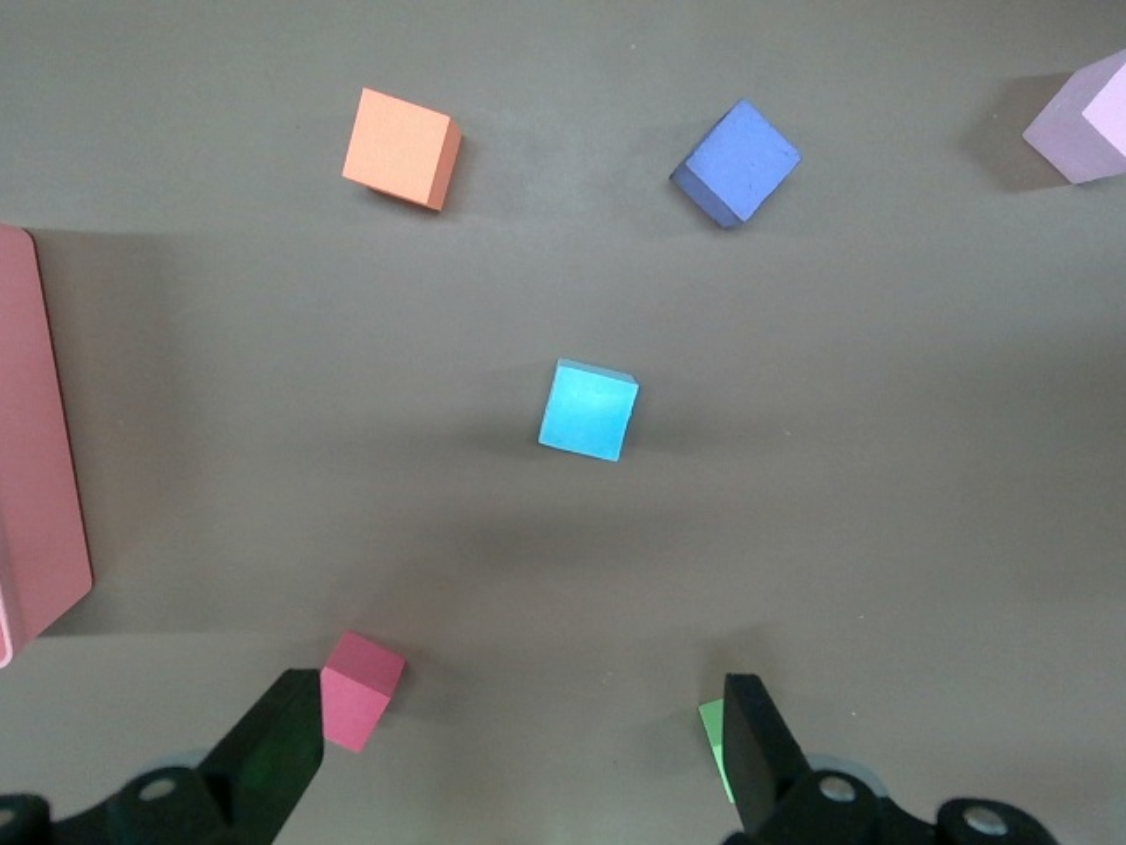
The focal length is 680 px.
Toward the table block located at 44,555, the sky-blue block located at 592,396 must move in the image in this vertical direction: down.
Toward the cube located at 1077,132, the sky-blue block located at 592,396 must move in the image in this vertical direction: up.
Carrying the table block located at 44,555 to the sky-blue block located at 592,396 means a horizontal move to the right in the frame.
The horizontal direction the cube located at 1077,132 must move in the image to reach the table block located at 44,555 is left.
